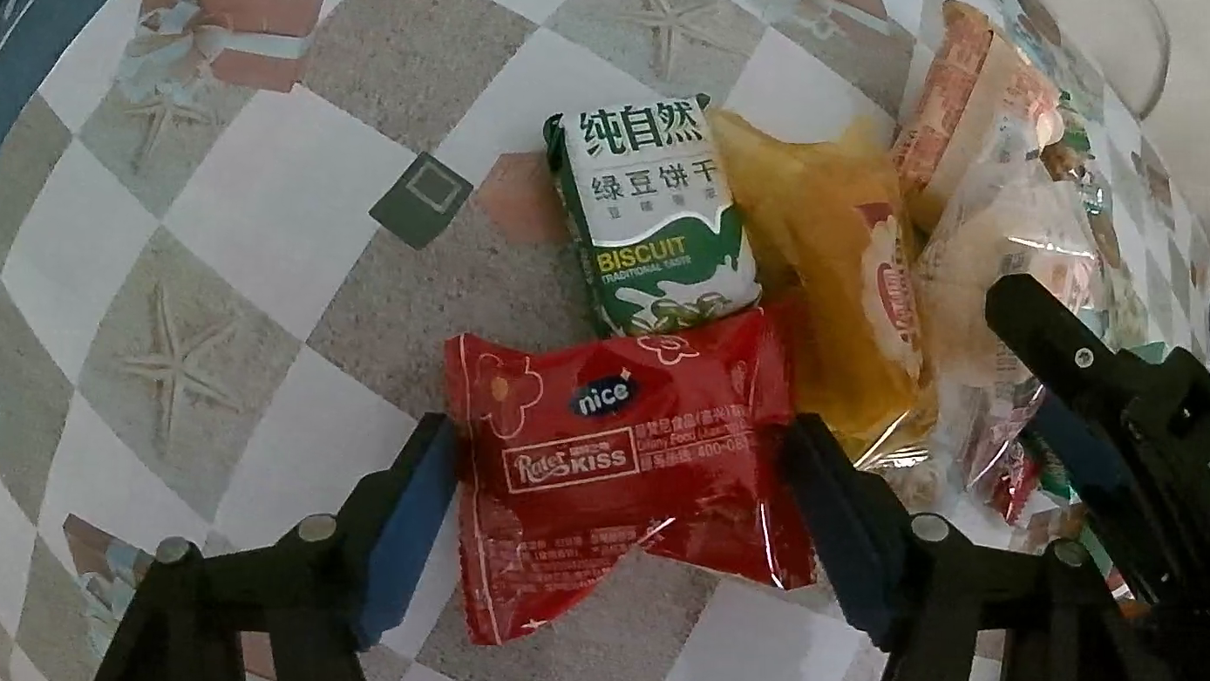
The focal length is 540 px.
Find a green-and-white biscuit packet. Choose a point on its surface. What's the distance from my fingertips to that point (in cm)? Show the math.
Where the fingertips would meet: pixel (617, 421), depth ≈ 13.1 cm
Green-and-white biscuit packet: pixel (655, 224), depth ≈ 12.8 cm
Forward = object depth - fingertip depth = 12.8 - 13.1 = -0.3 cm
Right of the fingertips ≈ 0.9 cm
Down from the fingertips ≈ -4.9 cm
Total distance = √(forward² + right² + down²) = √((-0.3)² + 0.9² + (-4.9)²) = 5.0 cm
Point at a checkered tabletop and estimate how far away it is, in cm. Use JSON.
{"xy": [289, 224], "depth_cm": 13.0}
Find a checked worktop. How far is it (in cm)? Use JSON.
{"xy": [272, 172], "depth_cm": 13.1}
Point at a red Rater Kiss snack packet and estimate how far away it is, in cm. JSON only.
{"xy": [621, 468], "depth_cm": 10.6}
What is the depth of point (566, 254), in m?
0.148
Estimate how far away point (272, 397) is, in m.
0.119
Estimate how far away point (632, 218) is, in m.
0.128
